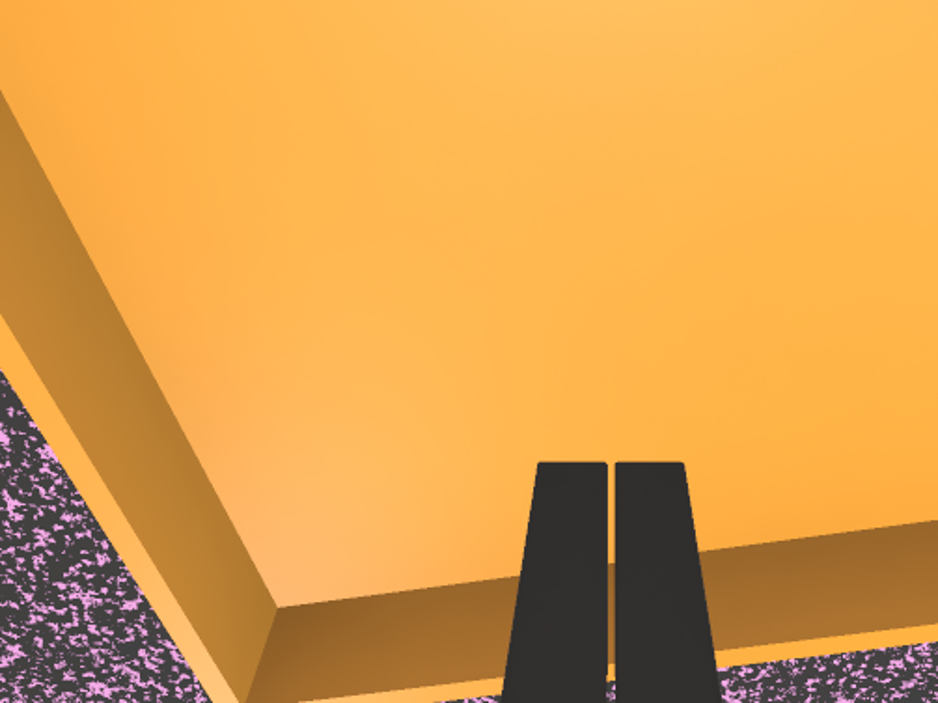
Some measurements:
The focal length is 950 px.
What lateral offset do the fingertips have to make up to be aligned with the tray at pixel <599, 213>? [mm] Left 2 mm.
Suppose you drive the end effector forward by 29 mm. Would you still come up short of the tray? Yes.
How far left or right of the fingertips is the spot at pixel <383, 483>? [mm] Left 52 mm.
Could you estimate how far the spot at pixel <899, 426> is from the fingertips of the gripper? [mm] Approx. 108 mm.
Estimate depth: the spot at pixel <383, 483>. [mm] Approx. 220 mm.
